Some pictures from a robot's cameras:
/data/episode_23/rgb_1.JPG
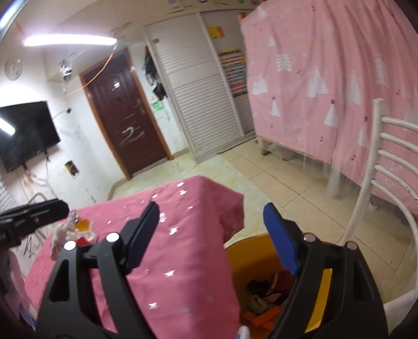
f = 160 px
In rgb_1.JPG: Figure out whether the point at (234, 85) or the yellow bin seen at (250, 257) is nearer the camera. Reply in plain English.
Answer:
The yellow bin seen at (250, 257) sits closer.
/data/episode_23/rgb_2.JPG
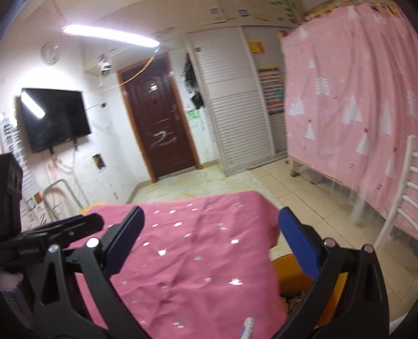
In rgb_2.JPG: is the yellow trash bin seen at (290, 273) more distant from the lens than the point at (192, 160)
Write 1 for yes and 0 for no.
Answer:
0
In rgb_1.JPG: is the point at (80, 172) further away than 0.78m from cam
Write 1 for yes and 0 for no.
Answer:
1
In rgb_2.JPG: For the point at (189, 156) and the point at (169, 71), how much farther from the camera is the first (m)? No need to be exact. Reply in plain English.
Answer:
Estimated 0.5m.
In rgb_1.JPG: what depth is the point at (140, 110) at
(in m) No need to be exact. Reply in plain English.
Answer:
It's about 2.3m away.
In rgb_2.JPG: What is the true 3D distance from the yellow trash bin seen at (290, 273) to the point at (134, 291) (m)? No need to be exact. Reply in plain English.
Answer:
Straight line: 0.3m.
